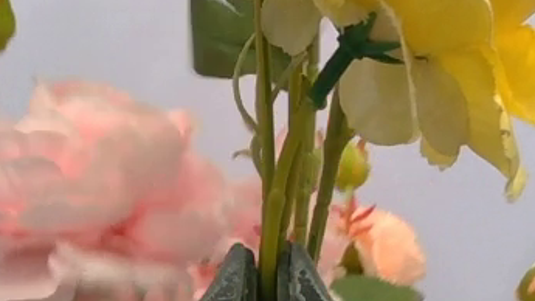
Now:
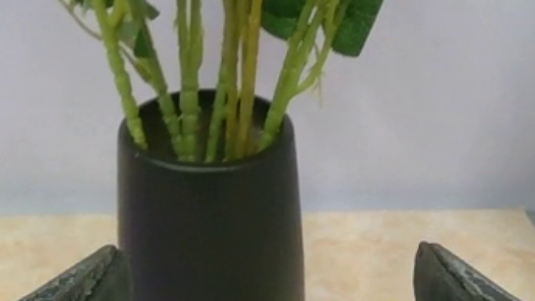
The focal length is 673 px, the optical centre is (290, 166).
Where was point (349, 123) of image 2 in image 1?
out of view
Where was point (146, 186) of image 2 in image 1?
out of view
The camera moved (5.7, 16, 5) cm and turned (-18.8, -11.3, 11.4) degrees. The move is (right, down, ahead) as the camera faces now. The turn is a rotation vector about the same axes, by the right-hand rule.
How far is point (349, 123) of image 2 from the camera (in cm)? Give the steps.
In image 1: out of view, so can't triangulate
Depth ~ 57.6 cm
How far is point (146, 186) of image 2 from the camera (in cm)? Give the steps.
In image 1: out of view, so can't triangulate
Depth ~ 26.0 cm
